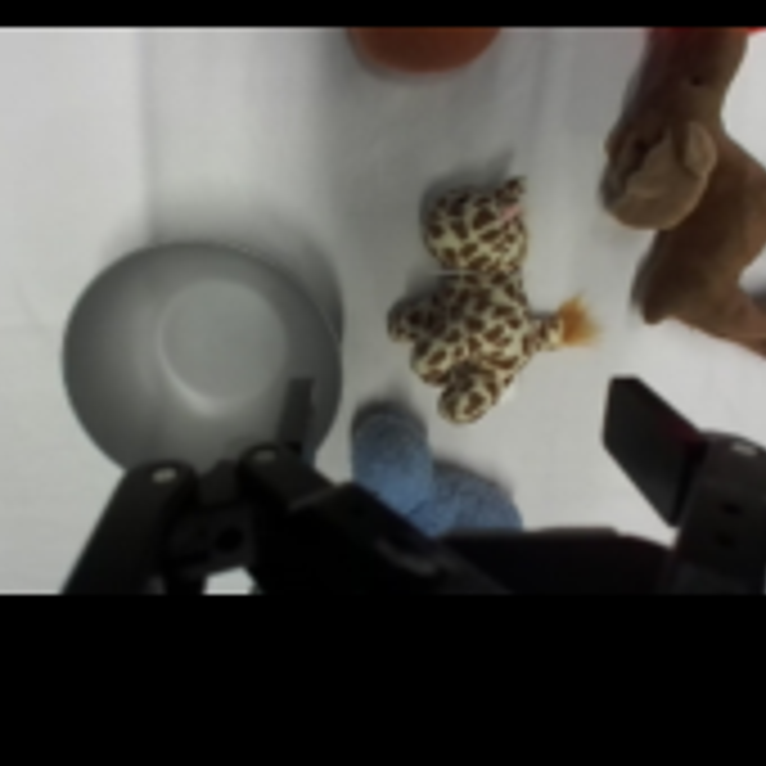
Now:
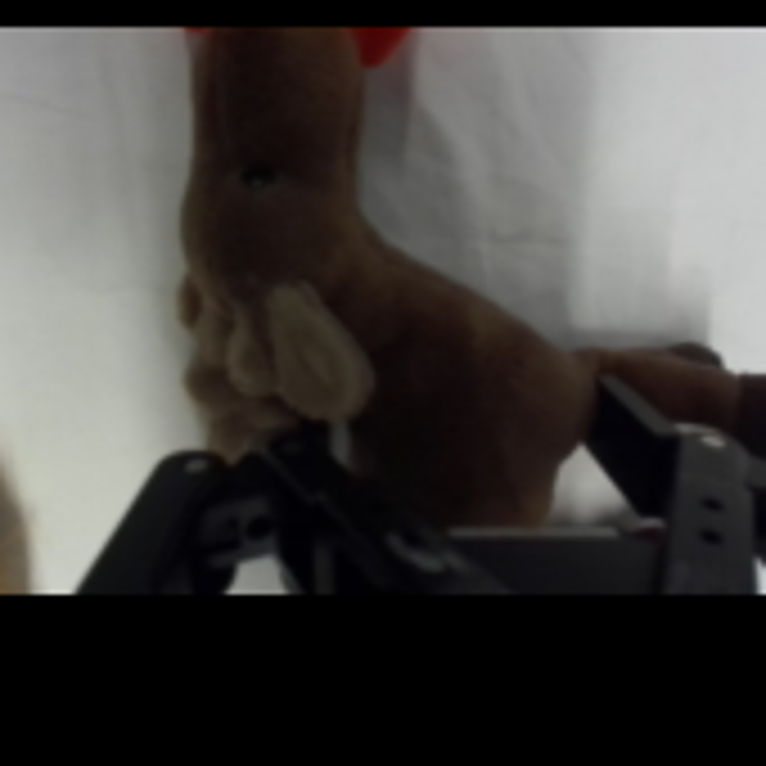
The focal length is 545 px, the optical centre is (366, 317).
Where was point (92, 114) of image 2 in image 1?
[595, 55]
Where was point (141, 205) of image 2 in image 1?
[604, 96]
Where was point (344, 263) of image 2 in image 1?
[717, 121]
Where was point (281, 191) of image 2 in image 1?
[703, 91]
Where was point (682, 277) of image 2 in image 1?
out of view
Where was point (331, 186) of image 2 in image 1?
[719, 91]
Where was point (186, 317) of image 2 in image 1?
[616, 146]
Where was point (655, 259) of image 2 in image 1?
out of view
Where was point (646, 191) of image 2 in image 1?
out of view
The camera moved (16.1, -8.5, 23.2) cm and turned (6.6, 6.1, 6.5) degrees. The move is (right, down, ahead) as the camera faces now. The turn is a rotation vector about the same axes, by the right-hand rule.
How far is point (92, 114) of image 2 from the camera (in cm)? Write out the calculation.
In image 1: (595, 55)
Lens distortion: small
Corrected for the turn = (595, 55) rotated by (-6.6, -6.1, -6.5) degrees = (496, 117)
Parallax in x = 496 - 92 = 404 px
Pixels from centre = 496 - 366 = 130 px
Depth = (focal length * move right - pixels from centre * move ahead) / parallax = (545 * 16.1 - 130 * 23.2) / 404 = (8774.5 - 3016) / 404 = 5758.5 / 404 = 14.3 cm
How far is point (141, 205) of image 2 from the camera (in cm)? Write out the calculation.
In image 1: (604, 96)
Lens distortion: small
Corrected for the turn = (604, 96) rotated by (-6.6, -6.1, -6.5) degrees = (509, 152)
Parallax in x = 509 - 141 = 368 px
Pixels from centre = 509 - 366 = 143 px
Depth = (focal length * move right - pixels from centre * move ahead) / parallax = (545 * 16.1 - 143 * 23.2) / 368 = (8774.5 - 3317.6) / 368 = 5456.9 / 368 = 14.8 cm
